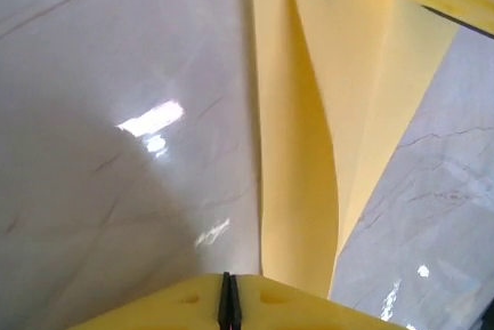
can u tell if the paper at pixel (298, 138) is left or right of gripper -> Right.
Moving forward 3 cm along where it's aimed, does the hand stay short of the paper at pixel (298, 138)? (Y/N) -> N.
